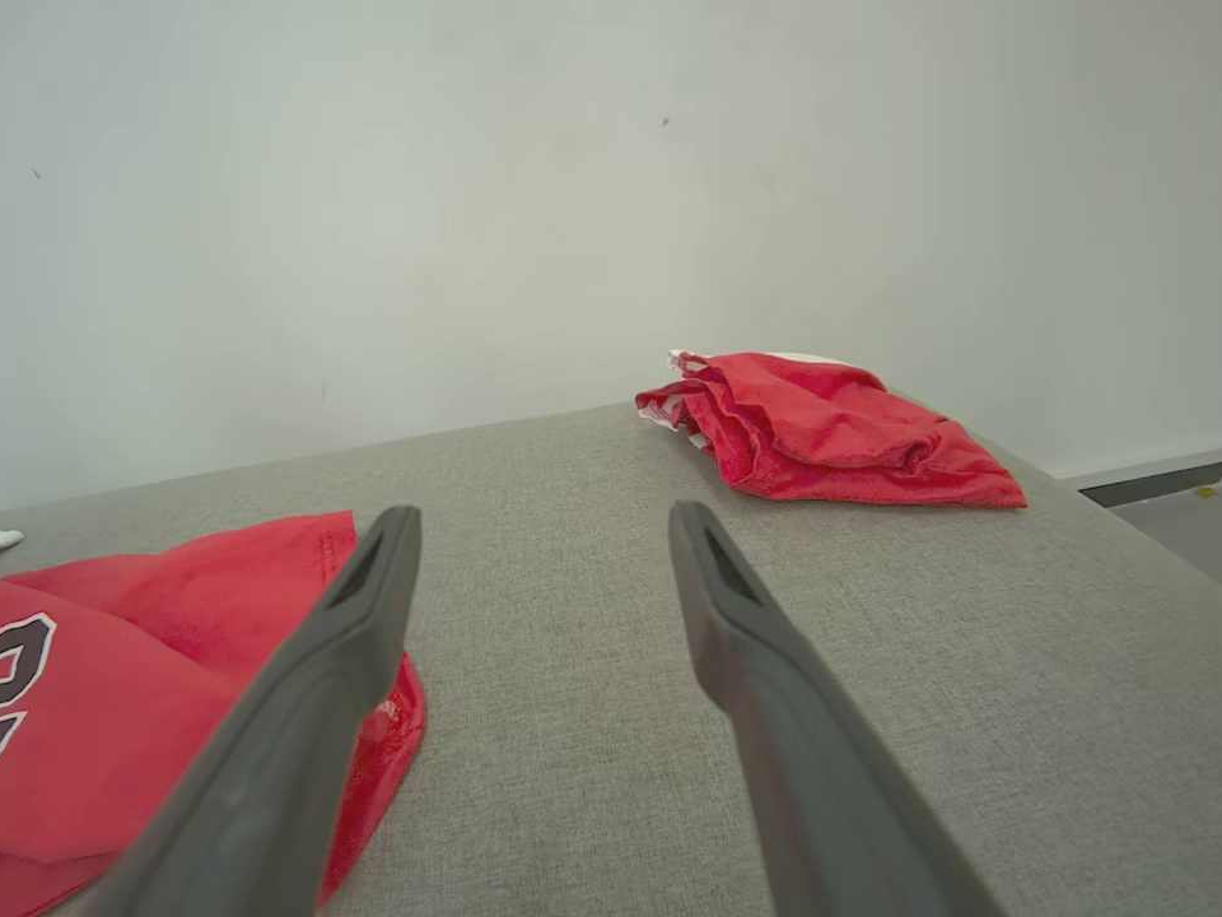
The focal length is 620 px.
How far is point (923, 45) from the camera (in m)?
0.56
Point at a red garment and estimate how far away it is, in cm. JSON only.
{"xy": [806, 428], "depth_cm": 31.7}
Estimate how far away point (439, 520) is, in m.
0.35
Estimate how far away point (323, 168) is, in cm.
55.4
